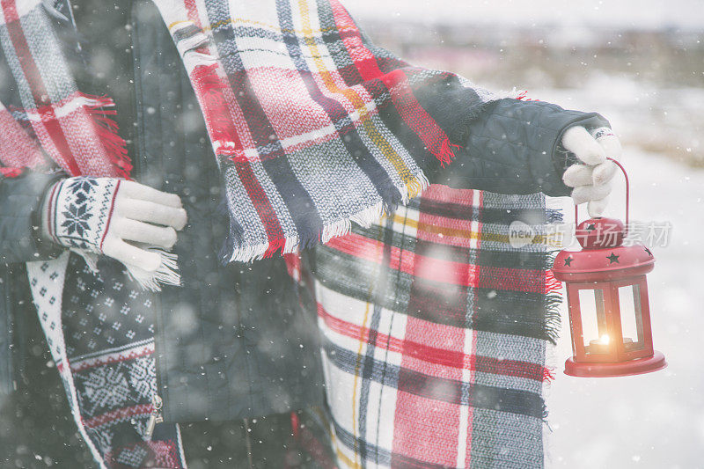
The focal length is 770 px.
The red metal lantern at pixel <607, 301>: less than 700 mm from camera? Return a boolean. False
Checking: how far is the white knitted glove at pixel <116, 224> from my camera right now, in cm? 91.1
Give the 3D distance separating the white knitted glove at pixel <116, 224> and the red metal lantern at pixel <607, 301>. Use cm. 57.7
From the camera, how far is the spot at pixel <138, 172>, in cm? 98.2
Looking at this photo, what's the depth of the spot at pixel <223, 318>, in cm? 98.7
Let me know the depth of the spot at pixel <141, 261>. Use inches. 36.2
